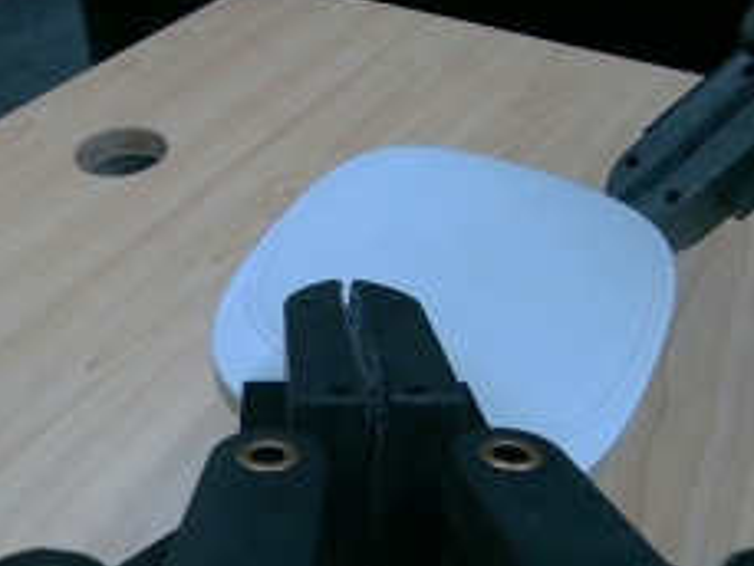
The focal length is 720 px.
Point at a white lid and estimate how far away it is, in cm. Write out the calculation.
Position in the image: (531, 264)
Edges: (245, 263), (664, 334)
Size in the image = √((664 - 245)² + (334 - 263)²) = 425 px
Actual size ≈ 7.0 cm
Distance = focal length × actual size / size in the image = 720 × 7.0 / 425 = 11.9 cm
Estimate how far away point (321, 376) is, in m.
0.090
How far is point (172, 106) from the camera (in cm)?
41.5
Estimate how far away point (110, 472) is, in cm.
24.3
